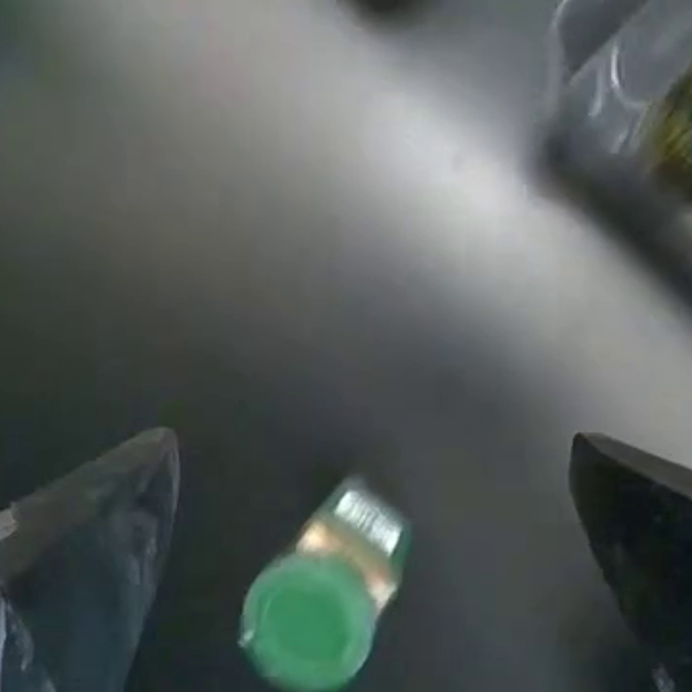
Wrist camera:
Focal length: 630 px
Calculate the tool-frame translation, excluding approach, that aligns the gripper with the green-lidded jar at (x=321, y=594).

left: 0.9cm / down: 9.2cm

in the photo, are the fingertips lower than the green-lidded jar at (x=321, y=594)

no

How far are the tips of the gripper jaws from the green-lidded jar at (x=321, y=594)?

11.4cm

